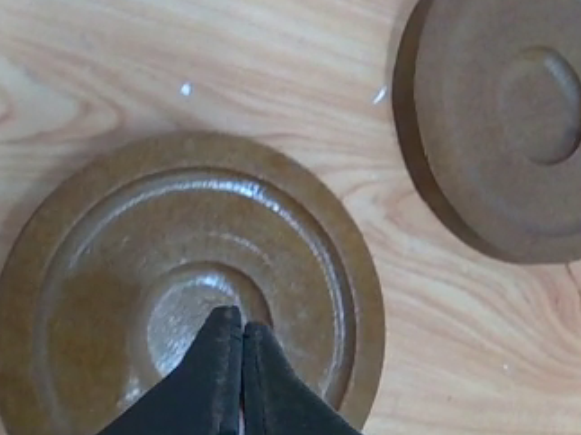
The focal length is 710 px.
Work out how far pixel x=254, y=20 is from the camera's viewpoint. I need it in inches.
8.1
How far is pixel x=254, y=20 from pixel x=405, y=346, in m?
0.110
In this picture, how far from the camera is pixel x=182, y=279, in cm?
18.5
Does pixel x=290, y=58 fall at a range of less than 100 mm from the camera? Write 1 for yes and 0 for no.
0
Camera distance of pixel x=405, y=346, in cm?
22.3
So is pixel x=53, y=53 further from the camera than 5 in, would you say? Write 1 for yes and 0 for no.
1
